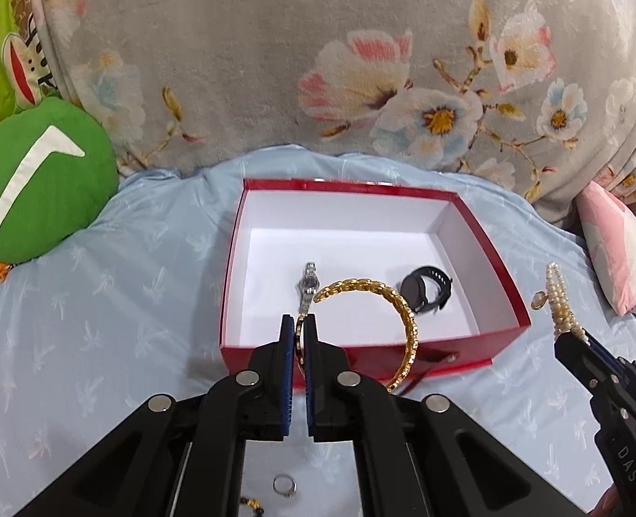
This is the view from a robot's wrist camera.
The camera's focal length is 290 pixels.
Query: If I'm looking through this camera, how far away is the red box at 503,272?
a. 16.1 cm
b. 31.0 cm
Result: b.
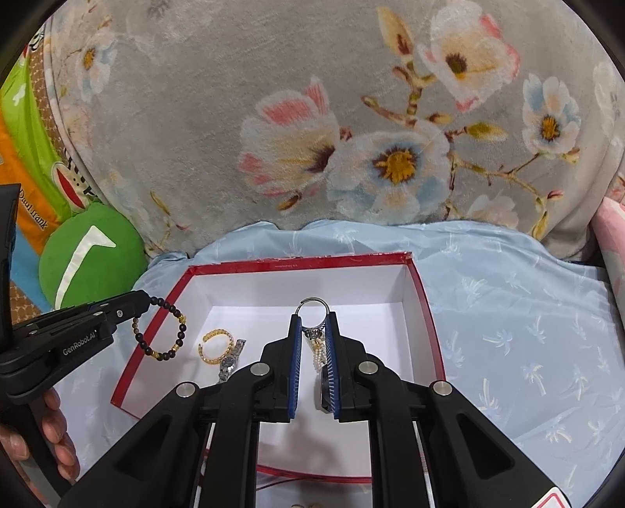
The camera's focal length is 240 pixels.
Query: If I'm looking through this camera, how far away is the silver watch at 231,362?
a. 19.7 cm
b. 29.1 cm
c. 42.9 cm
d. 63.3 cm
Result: b.
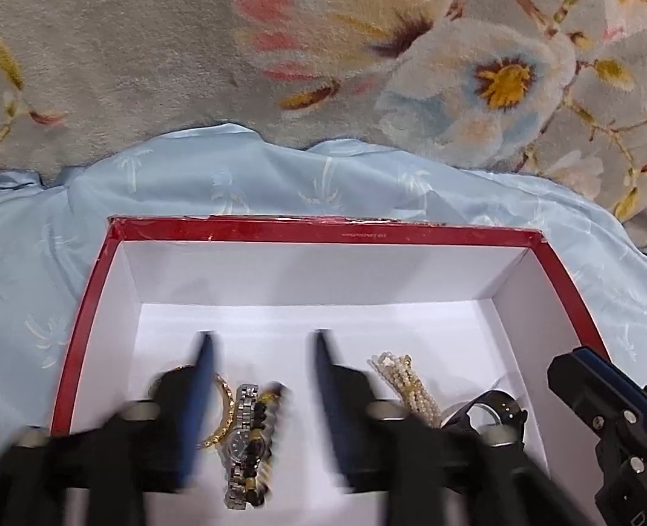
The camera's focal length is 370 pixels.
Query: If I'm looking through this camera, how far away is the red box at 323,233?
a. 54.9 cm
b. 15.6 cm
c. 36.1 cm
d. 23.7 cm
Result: d.
